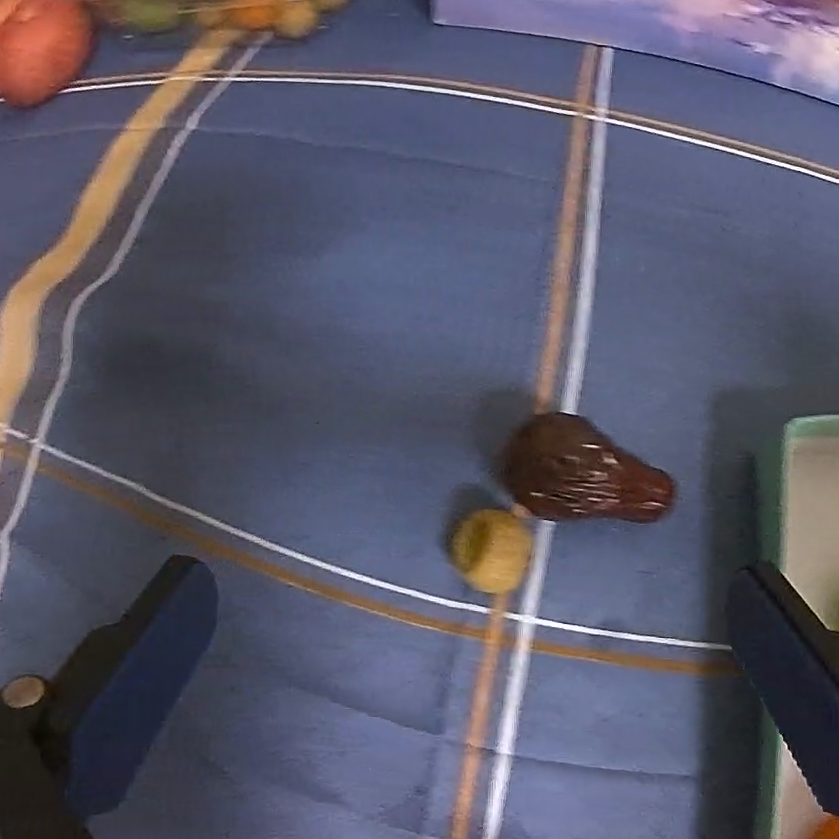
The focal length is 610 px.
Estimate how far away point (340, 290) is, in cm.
22.5
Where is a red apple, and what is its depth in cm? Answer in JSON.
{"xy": [26, 43], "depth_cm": 25.8}
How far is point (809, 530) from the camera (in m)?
0.183
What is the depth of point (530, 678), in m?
0.170
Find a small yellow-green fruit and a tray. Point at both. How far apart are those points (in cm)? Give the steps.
Small yellow-green fruit: at (493, 550), depth ≈ 17.0 cm
Tray: at (771, 478), depth ≈ 17.7 cm
Gap across the image ≈ 9.2 cm
Depth gap = 17.7 - 17.0 = 0.7 cm
Distance = sqrt(gap across the image^2 + depth gap^2) = sqrt(9.2^2 + 0.7^2) = 9.2 cm
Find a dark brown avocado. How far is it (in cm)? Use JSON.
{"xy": [581, 483], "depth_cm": 17.1}
